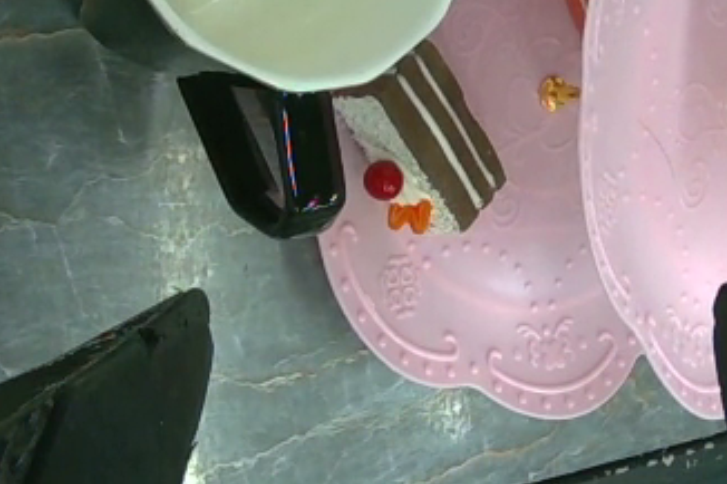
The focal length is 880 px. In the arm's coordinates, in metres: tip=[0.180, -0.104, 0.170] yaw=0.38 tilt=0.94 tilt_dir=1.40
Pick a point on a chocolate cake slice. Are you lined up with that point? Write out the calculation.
Chocolate cake slice: at (409, 117)
Spot straight below the gripper: (269, 244)
Offset right in the image ~ 0.074 m
Offset up in the image ~ 0.029 m
Image right, in the arm's axes = (cos(yaw), sin(yaw)) = (cos(0.38), sin(0.38)) = (0.929, 0.371)
Image up, in the arm's axes = (-sin(yaw), cos(yaw)) = (-0.371, 0.929)
Move = offset right * image right + offset up * image up = 0.074 * (0.929, 0.371) + 0.029 * (-0.371, 0.929) = (0.058, 0.054) m
Goal = tip + move = (0.180, -0.104) + (0.058, 0.054) = (0.238, -0.050) m
Distance to move = sqrt(0.058**2 + 0.054**2) = 0.079 m
Lined up (within 0.02 m)? 0.079 >= 0.02, so no
